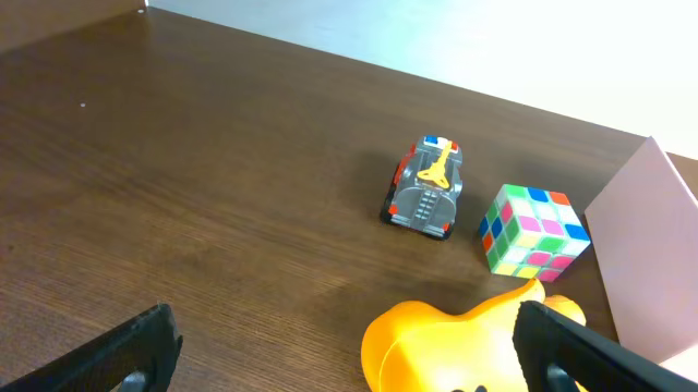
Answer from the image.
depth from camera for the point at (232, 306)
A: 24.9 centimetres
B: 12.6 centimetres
A
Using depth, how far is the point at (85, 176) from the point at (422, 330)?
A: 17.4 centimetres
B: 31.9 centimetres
B
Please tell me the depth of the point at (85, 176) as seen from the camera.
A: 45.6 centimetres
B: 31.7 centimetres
B
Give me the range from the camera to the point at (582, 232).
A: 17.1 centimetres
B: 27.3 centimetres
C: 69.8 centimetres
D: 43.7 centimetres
B
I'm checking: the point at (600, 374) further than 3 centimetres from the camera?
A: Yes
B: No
A
